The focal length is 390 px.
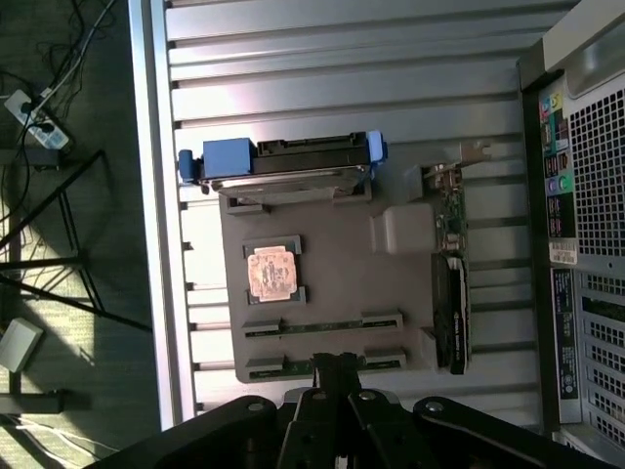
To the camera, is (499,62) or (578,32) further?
(499,62)

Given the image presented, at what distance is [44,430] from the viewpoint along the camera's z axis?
48.29 inches

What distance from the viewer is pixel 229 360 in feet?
1.231

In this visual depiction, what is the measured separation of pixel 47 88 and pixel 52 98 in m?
0.034

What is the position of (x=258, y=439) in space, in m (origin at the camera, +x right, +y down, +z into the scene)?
(-0.013, 0.050, 0.095)

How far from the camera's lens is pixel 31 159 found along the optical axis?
1.130m

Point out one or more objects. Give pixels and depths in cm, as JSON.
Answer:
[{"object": "open computer case", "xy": [586, 244], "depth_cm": 29.7}, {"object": "grey tray", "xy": [332, 265], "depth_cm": 36.2}, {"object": "square processor", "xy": [270, 270], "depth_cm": 35.2}, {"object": "ram", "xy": [298, 365], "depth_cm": 35.9}, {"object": "hard drive", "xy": [283, 162], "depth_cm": 21.7}, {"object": "card", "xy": [449, 283], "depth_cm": 28.7}]

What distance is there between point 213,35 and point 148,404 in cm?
117.2

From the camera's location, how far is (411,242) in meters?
0.224

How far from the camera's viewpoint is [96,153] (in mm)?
1189

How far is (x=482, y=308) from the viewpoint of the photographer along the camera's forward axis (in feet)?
1.194

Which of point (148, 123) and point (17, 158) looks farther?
point (17, 158)

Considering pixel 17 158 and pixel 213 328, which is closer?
pixel 213 328

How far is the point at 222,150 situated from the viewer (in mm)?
214

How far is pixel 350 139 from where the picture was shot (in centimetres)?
21.5

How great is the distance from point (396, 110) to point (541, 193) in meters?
0.151

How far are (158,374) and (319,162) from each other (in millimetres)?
286

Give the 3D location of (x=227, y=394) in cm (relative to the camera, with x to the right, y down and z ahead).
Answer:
(-8.3, 15.2, 37.5)
